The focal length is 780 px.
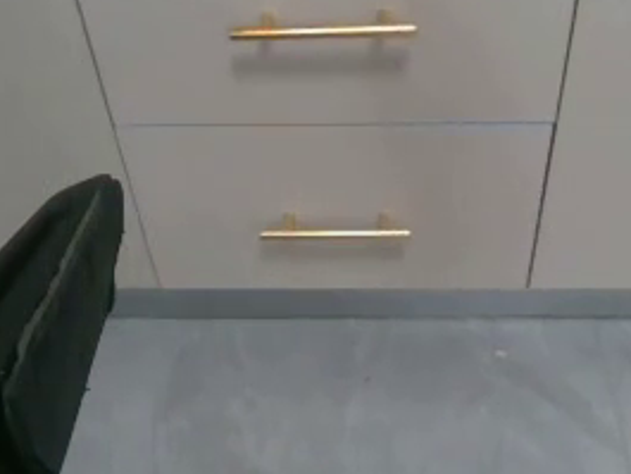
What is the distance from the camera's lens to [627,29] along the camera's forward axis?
67.9cm

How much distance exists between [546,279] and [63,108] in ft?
1.926

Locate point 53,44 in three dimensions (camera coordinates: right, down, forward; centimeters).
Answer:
(-24.0, -17.9, 72.7)

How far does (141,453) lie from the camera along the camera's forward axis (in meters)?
0.888

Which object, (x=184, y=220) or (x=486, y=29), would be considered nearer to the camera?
(x=486, y=29)

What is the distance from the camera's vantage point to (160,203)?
0.877 meters

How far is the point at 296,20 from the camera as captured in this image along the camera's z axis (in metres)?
0.691

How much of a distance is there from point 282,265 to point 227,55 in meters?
0.304

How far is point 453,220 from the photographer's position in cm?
86.8

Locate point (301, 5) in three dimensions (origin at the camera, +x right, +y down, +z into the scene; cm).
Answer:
(-1.2, -20.3, 67.9)

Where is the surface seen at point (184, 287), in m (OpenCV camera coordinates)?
(-0.163, 0.062, 0.995)

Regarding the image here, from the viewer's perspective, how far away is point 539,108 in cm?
75.0

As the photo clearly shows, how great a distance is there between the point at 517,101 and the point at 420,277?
0.281 meters

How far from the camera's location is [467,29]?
0.688 metres

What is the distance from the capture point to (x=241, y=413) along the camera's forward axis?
90.8 cm

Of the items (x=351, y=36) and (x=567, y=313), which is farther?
(x=567, y=313)

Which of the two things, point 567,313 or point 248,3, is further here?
point 567,313

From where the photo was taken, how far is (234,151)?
81.0cm

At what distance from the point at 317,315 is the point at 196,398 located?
7.17 inches

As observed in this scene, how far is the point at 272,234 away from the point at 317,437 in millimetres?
234

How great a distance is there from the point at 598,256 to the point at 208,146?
470 millimetres
